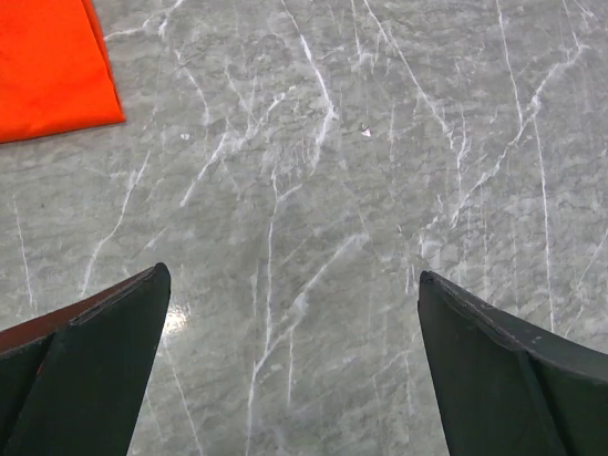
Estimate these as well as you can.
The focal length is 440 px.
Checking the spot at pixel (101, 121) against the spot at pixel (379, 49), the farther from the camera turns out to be the spot at pixel (379, 49).
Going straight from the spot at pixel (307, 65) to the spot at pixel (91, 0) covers 21 centimeters.
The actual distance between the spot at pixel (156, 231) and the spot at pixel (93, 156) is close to 8 centimeters.
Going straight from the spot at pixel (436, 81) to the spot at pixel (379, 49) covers 7 centimeters.
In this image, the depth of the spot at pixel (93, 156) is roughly 36 centimeters.
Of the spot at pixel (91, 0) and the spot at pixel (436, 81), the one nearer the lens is the spot at pixel (91, 0).
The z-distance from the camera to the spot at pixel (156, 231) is 36 centimeters.
